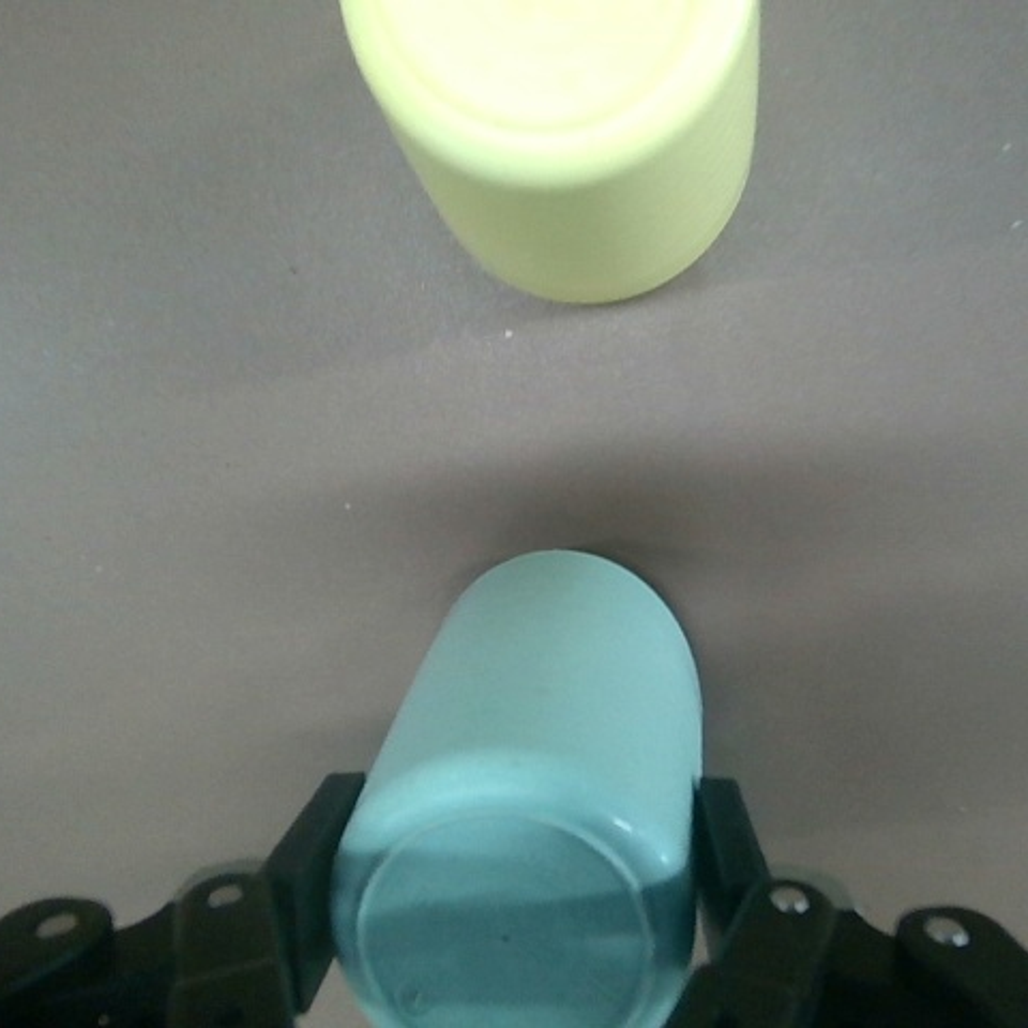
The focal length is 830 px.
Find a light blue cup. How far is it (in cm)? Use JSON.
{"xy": [512, 894], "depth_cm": 12.0}
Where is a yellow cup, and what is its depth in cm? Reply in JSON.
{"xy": [575, 133], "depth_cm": 10.7}
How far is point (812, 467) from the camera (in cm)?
19.5
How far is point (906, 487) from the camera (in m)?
0.194
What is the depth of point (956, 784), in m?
0.207
